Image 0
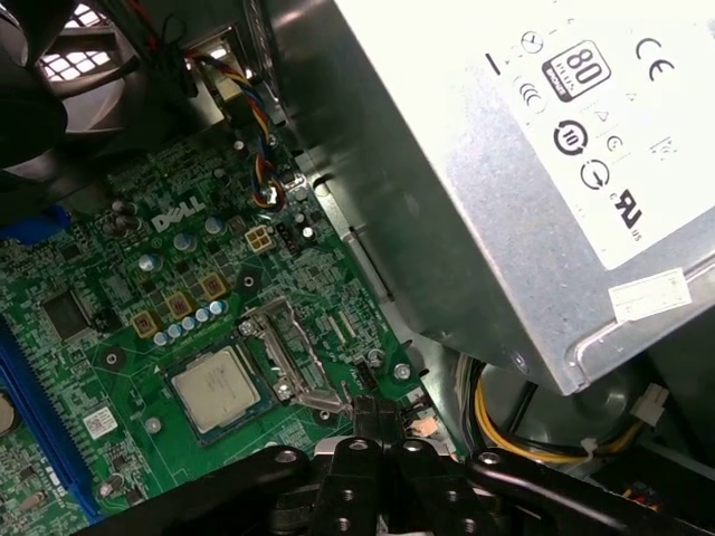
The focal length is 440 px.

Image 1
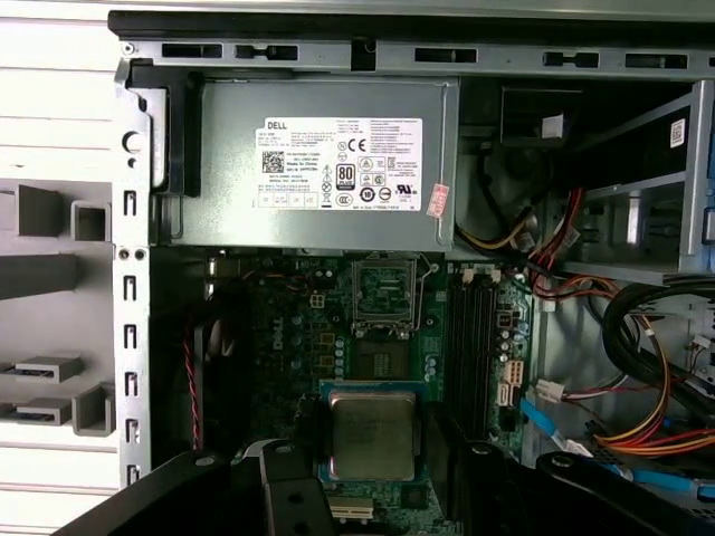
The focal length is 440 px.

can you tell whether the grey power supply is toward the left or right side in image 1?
left

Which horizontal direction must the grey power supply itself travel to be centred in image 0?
left

